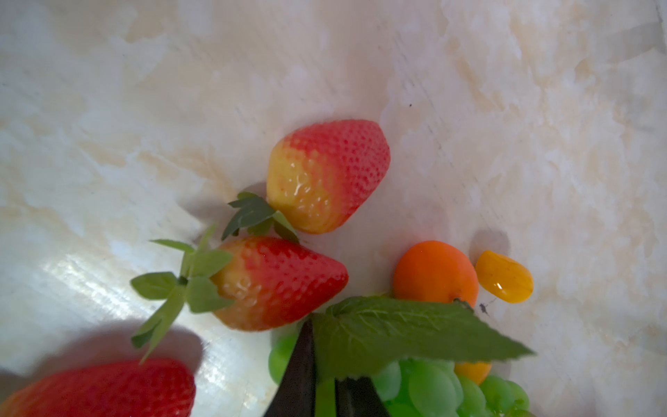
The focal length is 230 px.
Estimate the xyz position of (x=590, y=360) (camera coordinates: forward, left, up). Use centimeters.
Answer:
(22.1, -25.2, -14.1)

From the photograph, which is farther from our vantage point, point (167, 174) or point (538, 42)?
point (538, 42)

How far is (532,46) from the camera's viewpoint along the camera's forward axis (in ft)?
0.512

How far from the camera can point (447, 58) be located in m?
0.133

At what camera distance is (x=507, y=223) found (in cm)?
16.4

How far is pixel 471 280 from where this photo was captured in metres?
0.117

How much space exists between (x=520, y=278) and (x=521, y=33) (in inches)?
5.75

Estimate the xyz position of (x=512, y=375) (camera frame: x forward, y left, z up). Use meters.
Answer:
(0.182, -0.146, -0.126)

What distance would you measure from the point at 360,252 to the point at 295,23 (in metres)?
0.107

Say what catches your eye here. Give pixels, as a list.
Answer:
- grapes (425, 390)

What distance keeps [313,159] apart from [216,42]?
0.062 m

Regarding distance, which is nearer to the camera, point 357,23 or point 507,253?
point 357,23

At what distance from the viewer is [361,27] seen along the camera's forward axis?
114 millimetres

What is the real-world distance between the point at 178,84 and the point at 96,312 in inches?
3.43

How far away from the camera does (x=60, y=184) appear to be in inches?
3.22

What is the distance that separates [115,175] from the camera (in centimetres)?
8.7

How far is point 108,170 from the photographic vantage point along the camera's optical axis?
8.6cm

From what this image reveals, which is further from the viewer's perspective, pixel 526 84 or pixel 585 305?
pixel 585 305
